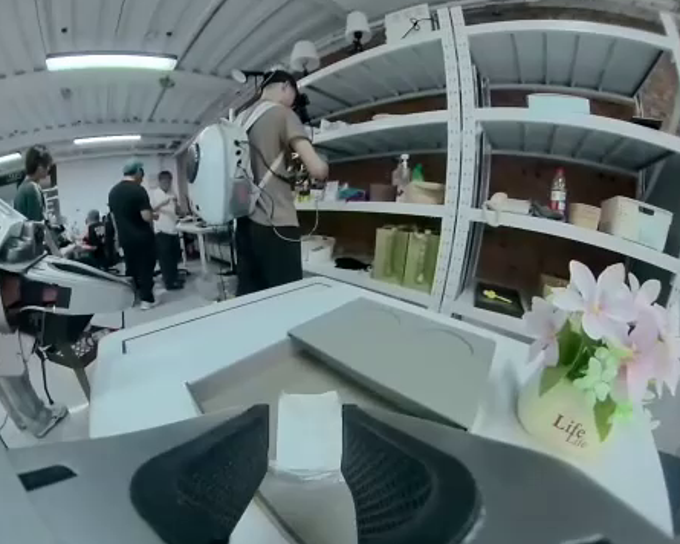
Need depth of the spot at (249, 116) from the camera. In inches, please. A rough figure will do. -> 36 inches
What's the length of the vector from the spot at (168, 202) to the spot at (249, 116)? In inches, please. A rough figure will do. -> 94 inches
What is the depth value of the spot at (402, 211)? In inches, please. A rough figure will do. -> 44 inches
